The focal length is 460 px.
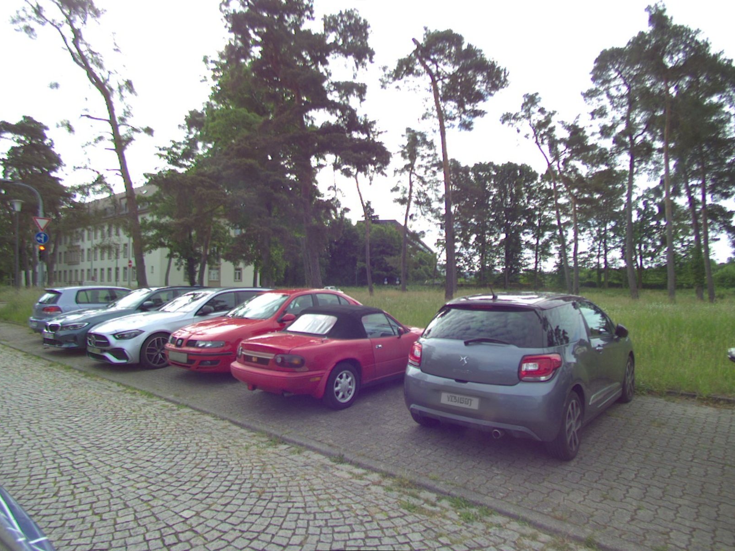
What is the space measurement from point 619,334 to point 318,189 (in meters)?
26.2

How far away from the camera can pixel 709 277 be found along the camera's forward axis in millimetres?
37165

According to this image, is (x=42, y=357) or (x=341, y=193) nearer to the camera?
(x=42, y=357)

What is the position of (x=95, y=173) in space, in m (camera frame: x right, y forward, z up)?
(-17.75, 29.70, 6.48)

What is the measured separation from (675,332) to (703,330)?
22.0 inches

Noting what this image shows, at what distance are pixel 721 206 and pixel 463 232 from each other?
960 inches

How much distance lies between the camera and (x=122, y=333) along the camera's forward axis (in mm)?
8163

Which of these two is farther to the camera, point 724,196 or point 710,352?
point 724,196

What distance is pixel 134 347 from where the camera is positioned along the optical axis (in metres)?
8.13

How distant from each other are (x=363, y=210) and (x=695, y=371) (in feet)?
134

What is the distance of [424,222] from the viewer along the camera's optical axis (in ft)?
204

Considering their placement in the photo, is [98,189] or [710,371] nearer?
[710,371]

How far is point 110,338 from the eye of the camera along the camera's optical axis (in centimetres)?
816

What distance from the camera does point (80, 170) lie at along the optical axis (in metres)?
28.8

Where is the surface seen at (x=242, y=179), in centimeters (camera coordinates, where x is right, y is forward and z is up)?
(-452, 1649, 338)

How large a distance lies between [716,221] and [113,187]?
166 feet

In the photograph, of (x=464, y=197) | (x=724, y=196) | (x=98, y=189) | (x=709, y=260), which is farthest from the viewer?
(x=464, y=197)

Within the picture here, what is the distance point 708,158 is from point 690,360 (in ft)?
122

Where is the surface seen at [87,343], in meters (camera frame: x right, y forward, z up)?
(-5.34, 8.68, -1.26)

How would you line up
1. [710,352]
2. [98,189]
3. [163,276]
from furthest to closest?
[163,276] → [98,189] → [710,352]

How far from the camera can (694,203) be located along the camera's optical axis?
45.1 meters

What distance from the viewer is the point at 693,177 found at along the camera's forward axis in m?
41.1

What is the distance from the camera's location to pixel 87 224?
28842mm
